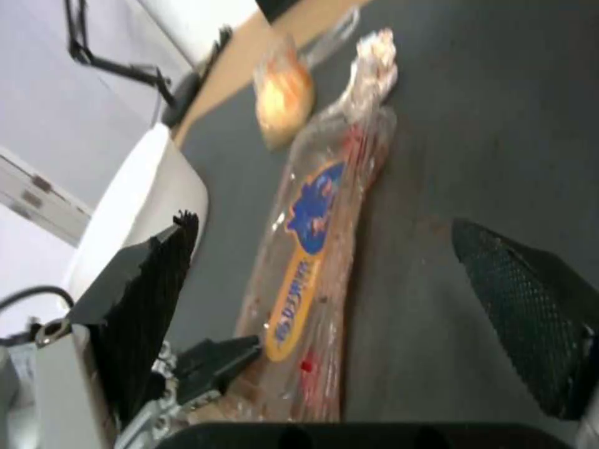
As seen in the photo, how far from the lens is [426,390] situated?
170 mm

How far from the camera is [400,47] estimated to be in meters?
0.301

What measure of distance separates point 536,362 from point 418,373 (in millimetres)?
104

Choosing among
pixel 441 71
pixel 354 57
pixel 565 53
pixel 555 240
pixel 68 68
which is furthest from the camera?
pixel 68 68

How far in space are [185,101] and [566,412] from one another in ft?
2.782

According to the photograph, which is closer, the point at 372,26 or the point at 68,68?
the point at 372,26

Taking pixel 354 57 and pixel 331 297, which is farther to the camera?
pixel 354 57

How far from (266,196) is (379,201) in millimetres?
143

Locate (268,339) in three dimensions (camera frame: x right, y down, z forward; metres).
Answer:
(-0.022, 0.060, 0.214)

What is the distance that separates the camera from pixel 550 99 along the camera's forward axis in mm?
189

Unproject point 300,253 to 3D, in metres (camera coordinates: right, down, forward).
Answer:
(0.000, 0.016, 0.230)

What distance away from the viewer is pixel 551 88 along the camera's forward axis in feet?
0.629

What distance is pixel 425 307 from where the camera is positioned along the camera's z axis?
0.617 feet

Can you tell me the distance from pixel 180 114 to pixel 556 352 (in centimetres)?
83.3

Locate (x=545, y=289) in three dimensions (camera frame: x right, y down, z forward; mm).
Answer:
(63, 12, 77)

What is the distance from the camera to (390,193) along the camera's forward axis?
0.239 m

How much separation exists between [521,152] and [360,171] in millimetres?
104

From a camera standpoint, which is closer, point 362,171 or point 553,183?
point 553,183

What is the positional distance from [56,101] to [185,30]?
17.15 inches

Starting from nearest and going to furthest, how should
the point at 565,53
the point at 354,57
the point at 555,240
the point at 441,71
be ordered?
1. the point at 555,240
2. the point at 565,53
3. the point at 441,71
4. the point at 354,57

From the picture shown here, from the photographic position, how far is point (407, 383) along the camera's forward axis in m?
0.178

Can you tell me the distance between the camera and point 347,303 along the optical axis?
0.224 meters

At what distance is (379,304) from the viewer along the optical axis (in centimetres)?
20.8
